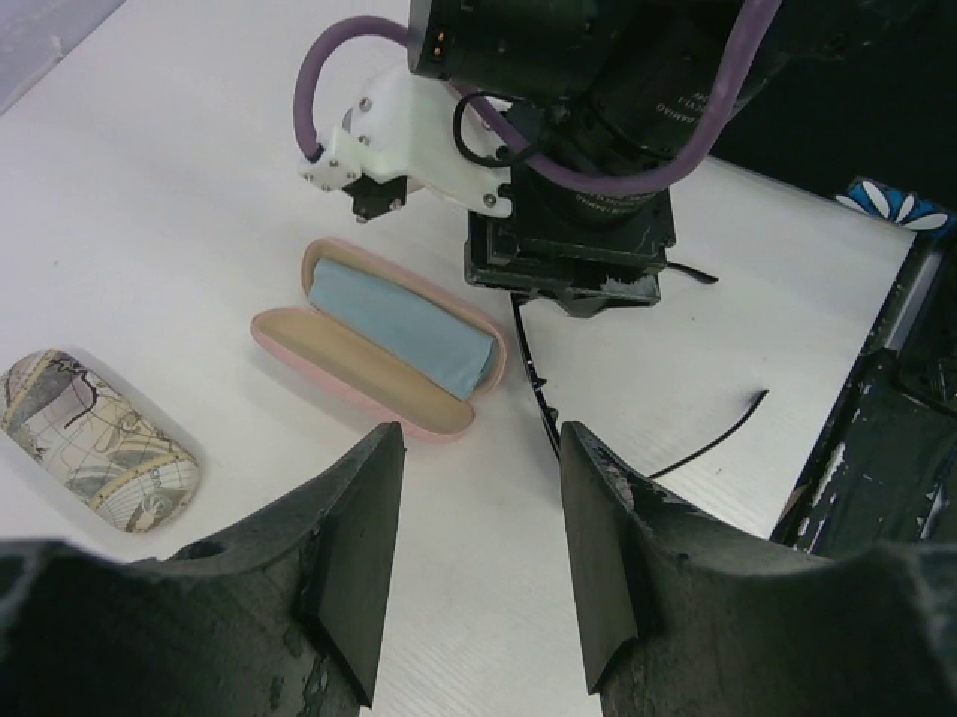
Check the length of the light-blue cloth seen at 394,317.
13.5 cm
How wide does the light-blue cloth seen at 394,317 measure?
4.4 cm
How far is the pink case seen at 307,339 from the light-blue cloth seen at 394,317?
6.5 cm
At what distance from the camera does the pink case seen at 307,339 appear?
40.4 cm
